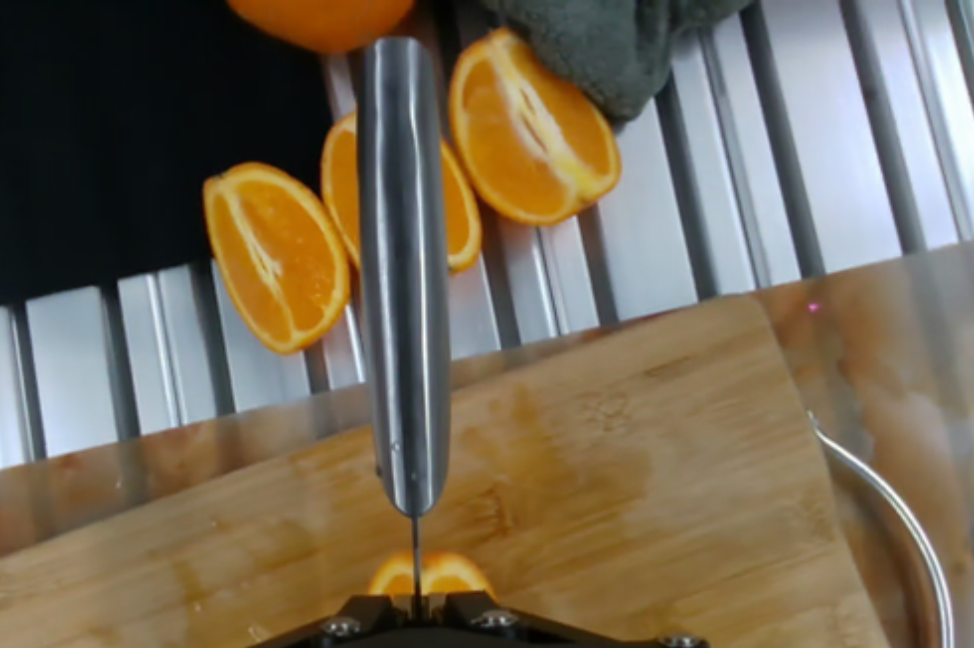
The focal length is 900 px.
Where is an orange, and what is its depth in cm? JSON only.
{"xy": [531, 130], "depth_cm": 33.3}
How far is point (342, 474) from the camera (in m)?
0.35
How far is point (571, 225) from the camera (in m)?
0.36
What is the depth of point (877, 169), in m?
0.36
